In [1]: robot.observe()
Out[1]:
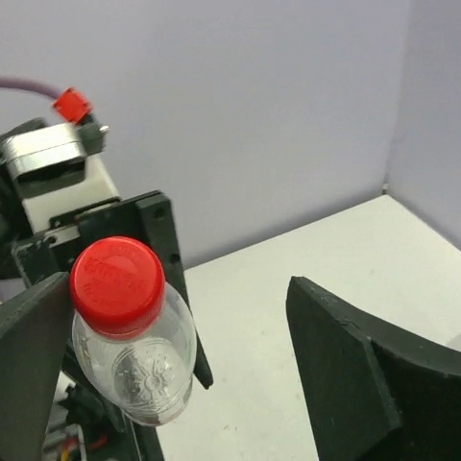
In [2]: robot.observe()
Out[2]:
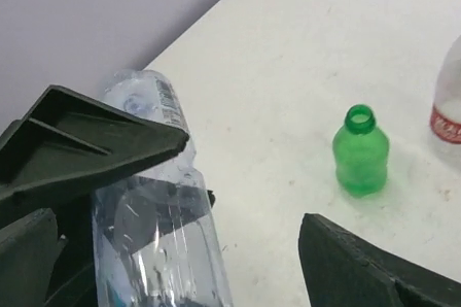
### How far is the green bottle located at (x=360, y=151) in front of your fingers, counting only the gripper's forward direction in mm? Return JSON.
{"estimate_mm": 238}

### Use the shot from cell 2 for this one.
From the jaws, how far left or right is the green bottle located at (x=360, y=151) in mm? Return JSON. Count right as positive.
{"right_mm": 194}

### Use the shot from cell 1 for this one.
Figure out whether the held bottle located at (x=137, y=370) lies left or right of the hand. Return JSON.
{"estimate": "left"}

